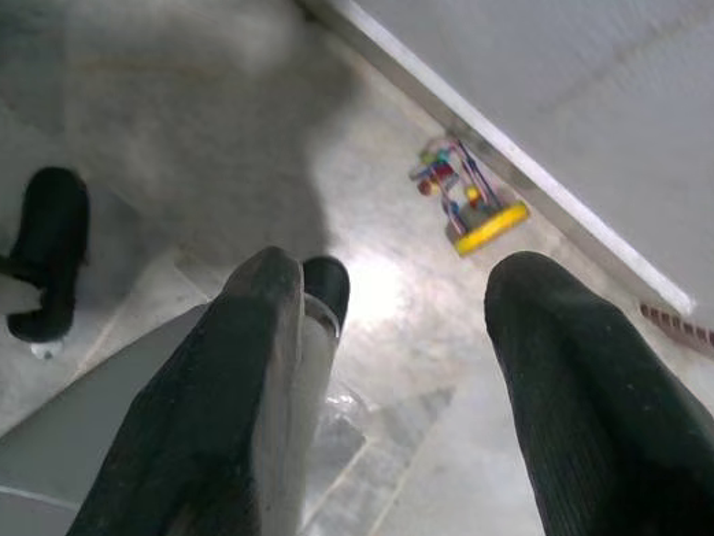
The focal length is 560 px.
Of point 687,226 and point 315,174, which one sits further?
point 315,174

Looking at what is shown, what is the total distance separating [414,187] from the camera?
2.034 feet

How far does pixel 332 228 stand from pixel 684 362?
16.95 inches

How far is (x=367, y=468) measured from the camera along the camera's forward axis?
67.9cm

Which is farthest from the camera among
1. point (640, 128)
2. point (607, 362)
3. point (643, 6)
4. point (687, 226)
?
point (687, 226)

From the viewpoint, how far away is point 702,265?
0.437 meters

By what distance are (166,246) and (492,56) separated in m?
0.425

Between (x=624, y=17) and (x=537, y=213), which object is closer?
(x=624, y=17)

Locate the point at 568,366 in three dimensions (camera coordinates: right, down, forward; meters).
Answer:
(0.026, 0.012, 0.069)

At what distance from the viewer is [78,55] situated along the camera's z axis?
0.604 meters

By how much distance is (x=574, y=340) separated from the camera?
0.229 ft

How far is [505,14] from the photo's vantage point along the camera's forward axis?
0.307m

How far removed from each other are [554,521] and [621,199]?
415 mm

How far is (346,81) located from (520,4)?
1.108 ft

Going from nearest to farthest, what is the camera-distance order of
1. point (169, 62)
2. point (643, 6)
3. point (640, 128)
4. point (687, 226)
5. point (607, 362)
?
point (607, 362)
point (643, 6)
point (640, 128)
point (687, 226)
point (169, 62)

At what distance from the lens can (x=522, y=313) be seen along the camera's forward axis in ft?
0.282

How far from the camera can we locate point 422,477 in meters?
0.681

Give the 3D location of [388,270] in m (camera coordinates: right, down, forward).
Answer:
(0.035, 0.003, 0.640)

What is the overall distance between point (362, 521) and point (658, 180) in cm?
53.1

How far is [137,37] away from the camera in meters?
0.602

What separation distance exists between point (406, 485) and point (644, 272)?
0.369 metres

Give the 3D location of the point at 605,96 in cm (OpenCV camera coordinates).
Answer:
(13.8, -9.6, 30.6)
